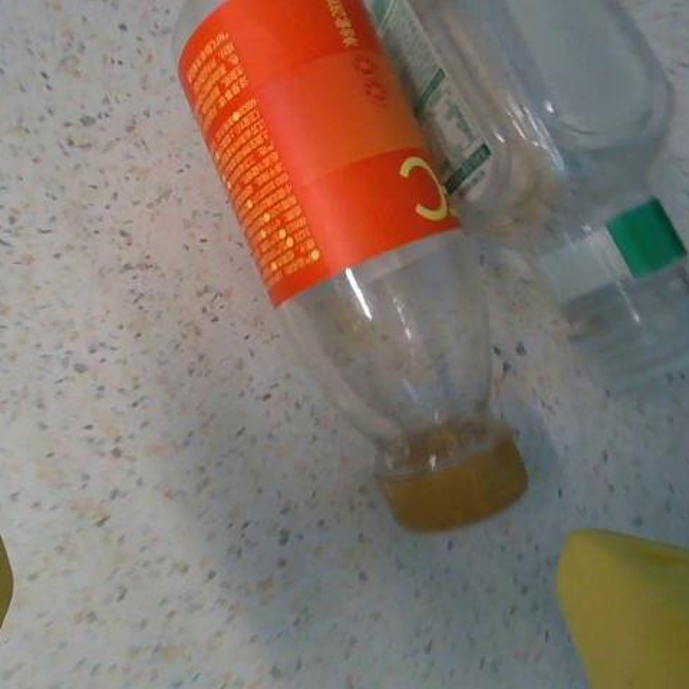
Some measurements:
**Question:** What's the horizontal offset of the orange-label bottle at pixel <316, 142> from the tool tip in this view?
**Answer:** right 0.9 centimeters

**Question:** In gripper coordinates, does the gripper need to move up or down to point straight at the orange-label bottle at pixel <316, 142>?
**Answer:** up

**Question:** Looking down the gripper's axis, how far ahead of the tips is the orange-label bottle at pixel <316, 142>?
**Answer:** 7.7 centimeters

